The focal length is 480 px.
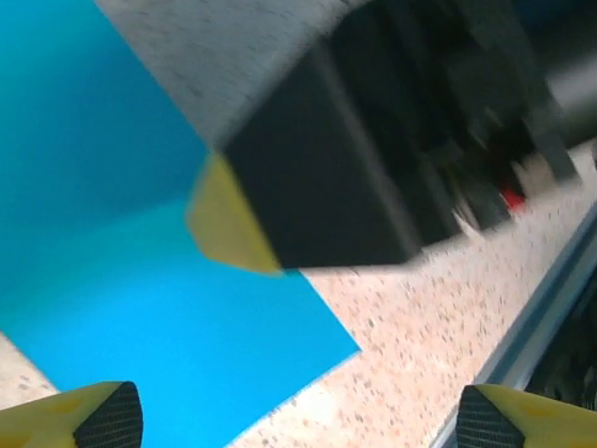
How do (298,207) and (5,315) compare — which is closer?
(298,207)

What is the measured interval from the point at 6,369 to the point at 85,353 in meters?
0.03

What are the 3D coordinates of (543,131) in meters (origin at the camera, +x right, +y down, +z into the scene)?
(0.054, -0.020, 0.105)

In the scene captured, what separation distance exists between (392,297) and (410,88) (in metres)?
0.17

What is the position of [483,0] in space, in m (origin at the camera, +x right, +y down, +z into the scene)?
(0.038, -0.046, 0.099)

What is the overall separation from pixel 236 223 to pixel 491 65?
6.9 cm

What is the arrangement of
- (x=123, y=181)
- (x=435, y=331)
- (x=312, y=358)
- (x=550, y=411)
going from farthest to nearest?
(x=435, y=331) → (x=312, y=358) → (x=123, y=181) → (x=550, y=411)

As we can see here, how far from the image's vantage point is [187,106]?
219 millimetres

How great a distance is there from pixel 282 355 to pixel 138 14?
0.17m

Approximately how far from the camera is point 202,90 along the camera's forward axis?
8.86 inches

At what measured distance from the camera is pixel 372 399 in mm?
252

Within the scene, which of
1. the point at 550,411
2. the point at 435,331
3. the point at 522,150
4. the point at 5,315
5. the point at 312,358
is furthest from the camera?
the point at 435,331

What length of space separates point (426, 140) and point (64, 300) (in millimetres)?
143

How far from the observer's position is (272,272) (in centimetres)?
12.3

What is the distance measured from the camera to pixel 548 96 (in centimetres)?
10.0

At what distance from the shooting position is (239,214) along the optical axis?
0.399 feet

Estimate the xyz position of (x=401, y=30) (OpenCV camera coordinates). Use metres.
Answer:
(0.024, -0.045, 0.111)

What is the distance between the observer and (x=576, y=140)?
129mm

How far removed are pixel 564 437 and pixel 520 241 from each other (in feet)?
1.01

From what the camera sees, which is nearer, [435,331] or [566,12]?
[566,12]

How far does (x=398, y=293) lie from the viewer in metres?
0.27

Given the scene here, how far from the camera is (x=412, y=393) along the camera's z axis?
26.9 cm

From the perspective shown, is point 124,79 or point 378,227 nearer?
point 378,227
